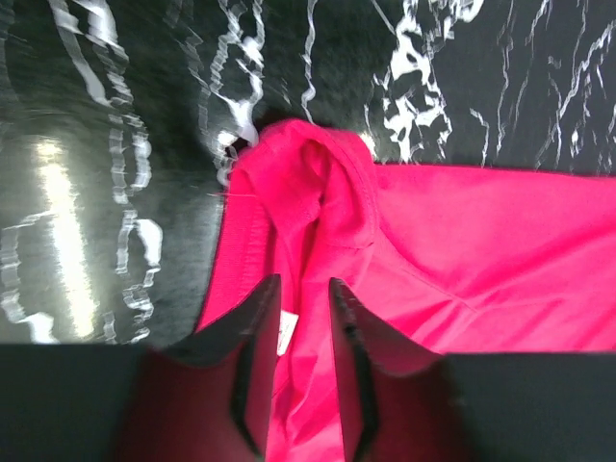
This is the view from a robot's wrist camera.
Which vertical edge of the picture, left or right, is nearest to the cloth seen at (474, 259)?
right
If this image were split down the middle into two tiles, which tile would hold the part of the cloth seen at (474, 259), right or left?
right
